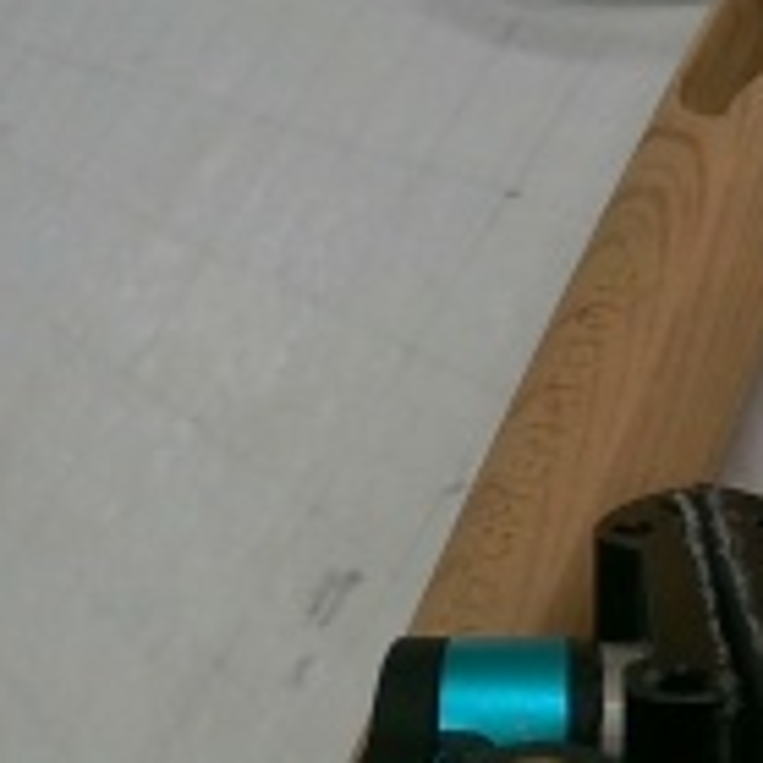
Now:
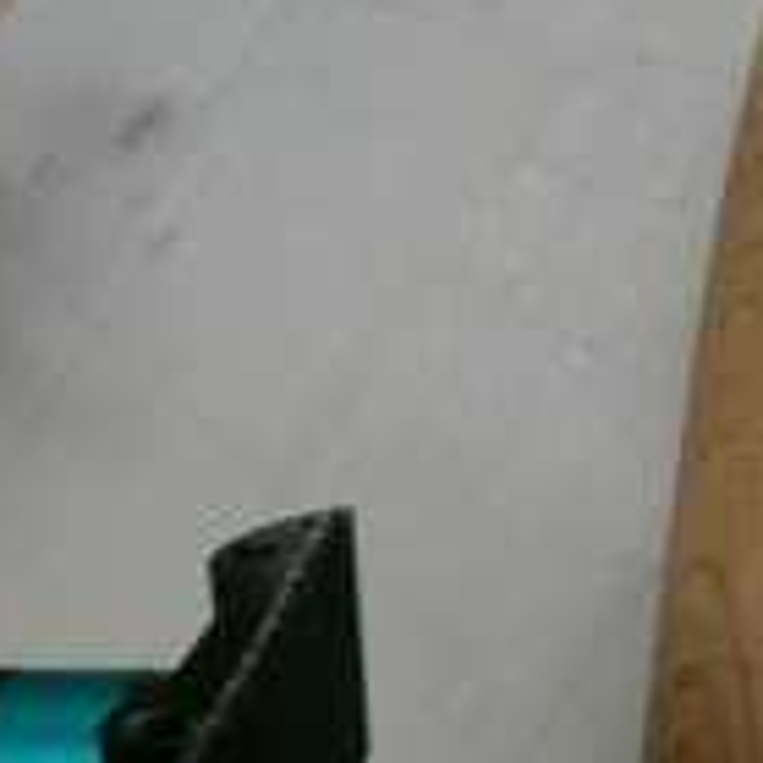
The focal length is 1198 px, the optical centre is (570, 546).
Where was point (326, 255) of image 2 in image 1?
out of view
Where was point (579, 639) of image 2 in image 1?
[155, 728]
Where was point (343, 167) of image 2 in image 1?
[15, 231]
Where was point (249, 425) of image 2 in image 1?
out of view
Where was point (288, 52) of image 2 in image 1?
out of view
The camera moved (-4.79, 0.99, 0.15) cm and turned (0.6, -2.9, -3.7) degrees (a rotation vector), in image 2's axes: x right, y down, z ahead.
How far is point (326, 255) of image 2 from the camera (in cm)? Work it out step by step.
Match in image 1: out of view, so can't triangulate
Estimated depth ≈ 22.9 cm
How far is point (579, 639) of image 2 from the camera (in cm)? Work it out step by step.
Match in image 1: (155, 728)
Lens distortion: small
With the camera's turn undone = (155, 728) rotated by (-0.6, 2.9, 3.7) degrees = (210, 713)
Shift in x = 210 - 579 = -369 px
Pixels from centre = 210 - 570 = -360 px
Depth = (focal length · move right - pixels from centre · move ahead) / shift = (1198 · (-4.79) - (-360) · 0.15) / (-369) = (-5738.42 - (-54)) / (-369) = -5684.42 / (-369) = 15.4 cm
